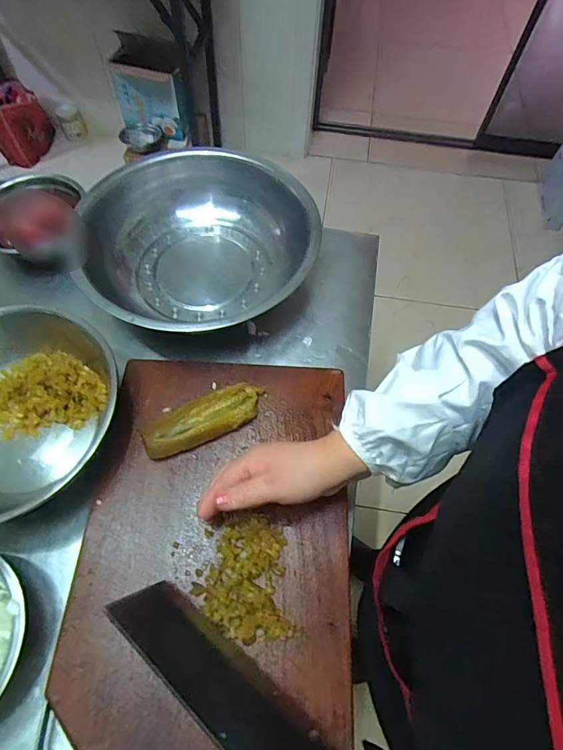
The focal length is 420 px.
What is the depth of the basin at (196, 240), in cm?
61.0
